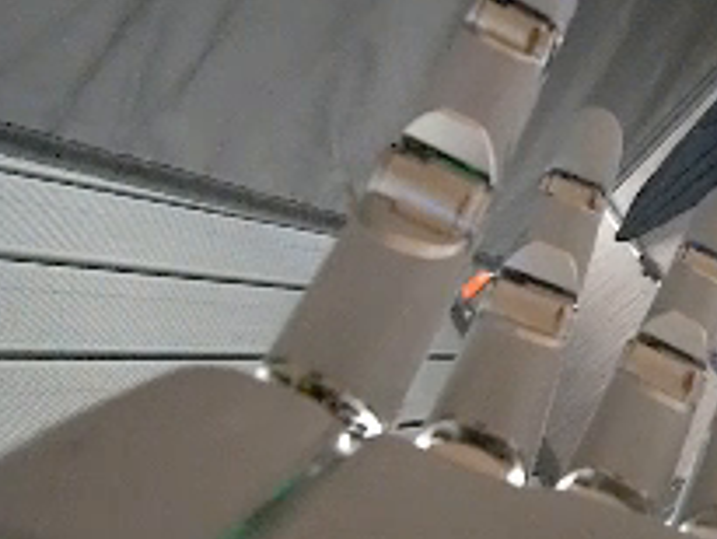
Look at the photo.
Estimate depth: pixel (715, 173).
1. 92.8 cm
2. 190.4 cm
2. 190.4 cm
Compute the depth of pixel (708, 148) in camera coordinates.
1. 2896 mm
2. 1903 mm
2. 1903 mm
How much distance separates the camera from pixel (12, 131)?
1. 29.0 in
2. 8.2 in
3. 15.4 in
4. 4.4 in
1. 29.0 in
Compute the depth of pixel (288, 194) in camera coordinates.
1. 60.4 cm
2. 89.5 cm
2. 89.5 cm
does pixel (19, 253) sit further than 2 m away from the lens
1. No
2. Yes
1. No
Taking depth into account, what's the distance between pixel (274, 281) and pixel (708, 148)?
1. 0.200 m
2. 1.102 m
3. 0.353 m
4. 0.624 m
2. 1.102 m
